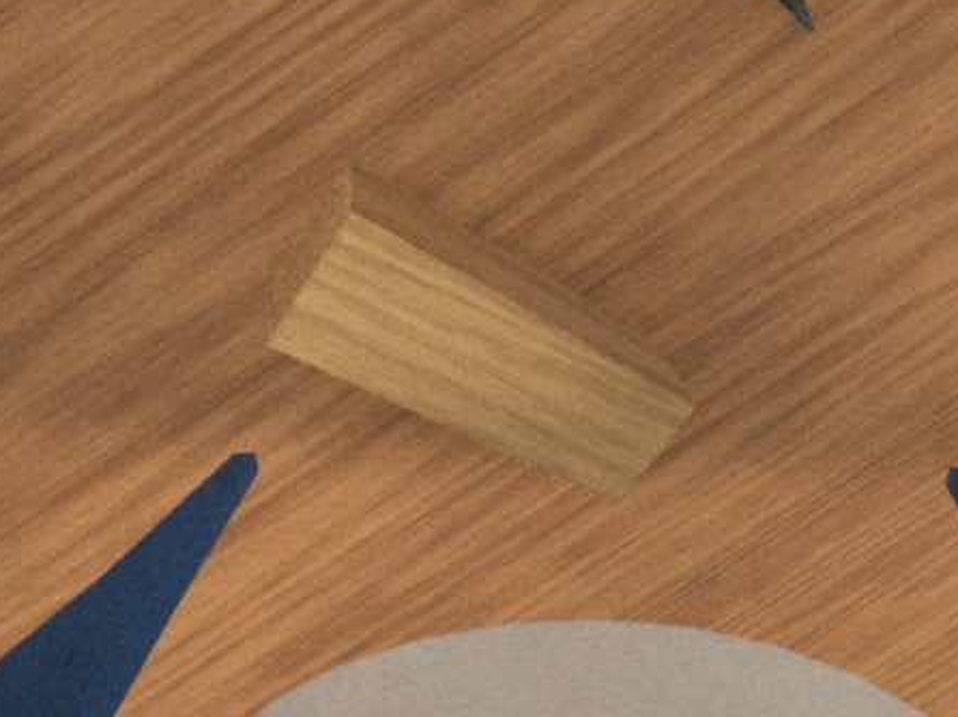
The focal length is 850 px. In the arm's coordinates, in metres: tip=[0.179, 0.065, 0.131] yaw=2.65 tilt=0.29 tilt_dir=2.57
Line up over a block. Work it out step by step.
Block: at (471, 338)
Spot straight below the gripper: (497, 238)
Offset right in the image ≈ -0.012 m
Offset up in the image ≈ -0.007 m
Image right, in the arm's axes = (cos(yaw), sin(yaw)) = (cos(2.65), sin(2.65)) = (-0.882, 0.472)
Image up, in the arm's axes = (-sin(yaw), cos(yaw)) = (-0.472, -0.882)
Move = offset right × image right + offset up × image up = -0.012 × (-0.882, 0.472) + (-0.007) × (-0.472, -0.882) = (0.014, 0.001) m
Goal = tip + move = (0.179, 0.065) + (0.014, 0.001) = (0.193, 0.066) m
Distance to move = √(0.014² + 0.001²) = 0.014 m
Lined up already (within 0.02 m)? 0.014 < 0.02, so yes
